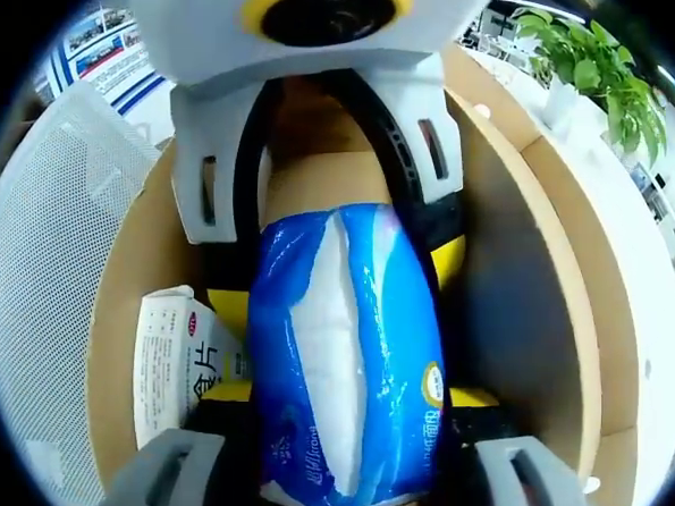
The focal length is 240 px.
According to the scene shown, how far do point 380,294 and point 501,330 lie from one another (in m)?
0.053

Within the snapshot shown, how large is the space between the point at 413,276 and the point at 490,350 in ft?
0.159

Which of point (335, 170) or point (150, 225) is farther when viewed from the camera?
point (335, 170)

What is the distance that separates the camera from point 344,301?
3.29 inches

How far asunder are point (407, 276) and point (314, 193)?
11.6cm

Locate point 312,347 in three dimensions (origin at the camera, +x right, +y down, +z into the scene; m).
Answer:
(-0.009, 0.032, 0.076)

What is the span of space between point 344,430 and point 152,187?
0.419 feet

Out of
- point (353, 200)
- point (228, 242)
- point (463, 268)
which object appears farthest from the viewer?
point (353, 200)

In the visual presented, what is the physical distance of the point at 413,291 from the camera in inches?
3.51

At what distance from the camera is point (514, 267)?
70 mm

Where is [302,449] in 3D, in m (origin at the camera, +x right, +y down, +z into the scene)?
(-0.013, 0.063, 0.058)

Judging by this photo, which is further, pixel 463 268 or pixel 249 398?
pixel 463 268

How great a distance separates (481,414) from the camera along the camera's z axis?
0.197 ft

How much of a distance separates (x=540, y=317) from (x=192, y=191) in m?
0.131

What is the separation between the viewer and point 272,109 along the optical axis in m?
0.077

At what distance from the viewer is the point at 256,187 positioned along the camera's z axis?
90 millimetres

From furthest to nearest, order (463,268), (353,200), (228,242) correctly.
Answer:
1. (353,200)
2. (463,268)
3. (228,242)

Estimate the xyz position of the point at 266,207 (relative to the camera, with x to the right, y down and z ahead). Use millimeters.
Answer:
(-55, -36, 178)

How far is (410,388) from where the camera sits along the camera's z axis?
0.219 ft

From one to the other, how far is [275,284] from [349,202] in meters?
0.103

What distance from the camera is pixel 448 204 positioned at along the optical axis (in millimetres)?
94

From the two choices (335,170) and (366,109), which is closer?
(366,109)

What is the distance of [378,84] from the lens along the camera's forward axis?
0.225 feet
